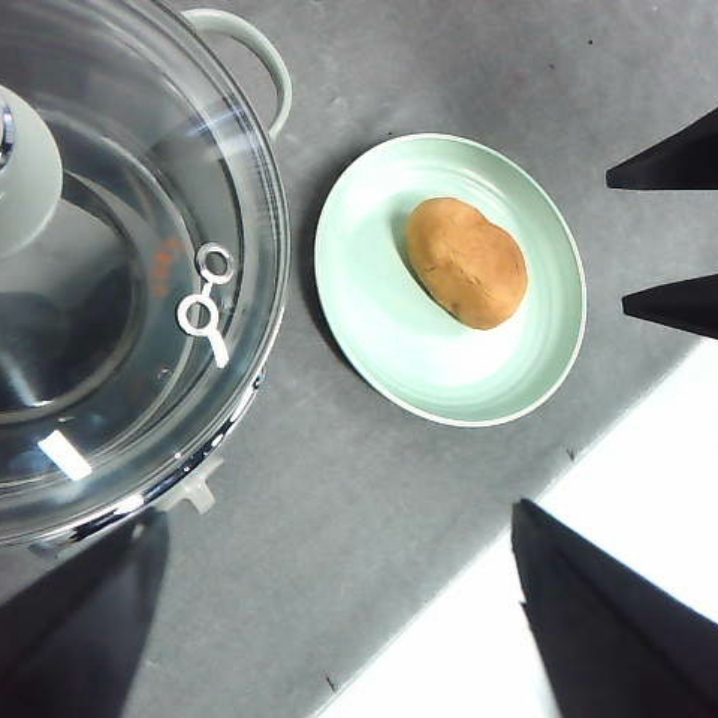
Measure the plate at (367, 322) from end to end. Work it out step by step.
Actual size ≈ 20.3 cm
Edges: (413, 135), (486, 425)
Size in the image = √((486 − 413)² + (425 − 135)²) = 299 px
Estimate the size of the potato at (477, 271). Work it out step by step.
Actual size ≈ 9.5 cm
Edges: (407, 215), (519, 305)
Size in the image = √((519 − 407)² + (305 − 215)²) = 144 px
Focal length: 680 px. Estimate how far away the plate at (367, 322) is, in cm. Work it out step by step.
Depth = focal length × actual size ÷ size in the image = 680 × 20.3 ÷ 299 = 46.2 cm
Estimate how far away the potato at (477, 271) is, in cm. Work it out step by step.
Depth = focal length × actual size ÷ size in the image = 680 × 9.5 ÷ 144 = 44.9 cm
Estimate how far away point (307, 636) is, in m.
0.390
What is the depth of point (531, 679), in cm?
42.9
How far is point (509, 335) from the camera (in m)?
0.481
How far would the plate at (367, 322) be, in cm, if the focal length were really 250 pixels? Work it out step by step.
Depth = focal length × actual size ÷ size in the image = 250 × 20.3 ÷ 299 = 17.0 cm
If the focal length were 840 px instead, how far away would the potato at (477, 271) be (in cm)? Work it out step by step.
Depth = focal length × actual size ÷ size in the image = 840 × 9.5 ÷ 144 = 55.4 cm
